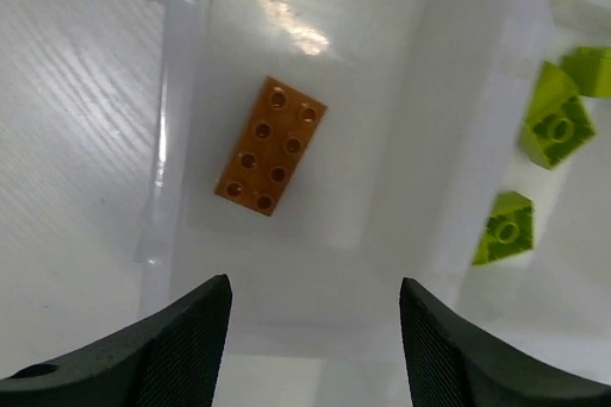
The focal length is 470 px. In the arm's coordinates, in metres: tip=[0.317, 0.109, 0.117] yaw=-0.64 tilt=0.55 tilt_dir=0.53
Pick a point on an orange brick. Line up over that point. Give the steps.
Orange brick: at (270, 145)
Where the gripper would land: (277, 193)
Error right in the picture ≈ -0.002 m
Error up in the picture ≈ 0.025 m
Picture right, in the arm's axes = (cos(yaw), sin(yaw)) = (cos(-0.64), sin(-0.64)) = (0.802, -0.597)
Picture up, in the arm's axes = (-sin(yaw), cos(yaw)) = (0.597, 0.802)
Move = error right × picture right + error up × picture up = -0.002 × (0.802, -0.597) + 0.025 × (0.597, 0.802) = (0.013, 0.021) m
Goal = tip + move = (0.317, 0.109) + (0.013, 0.021) = (0.330, 0.130) m
Distance to move = √(0.013² + 0.021²) = 0.025 m
Lined up already (within 0.02 m)? 0.025 ≥ 0.02, so no
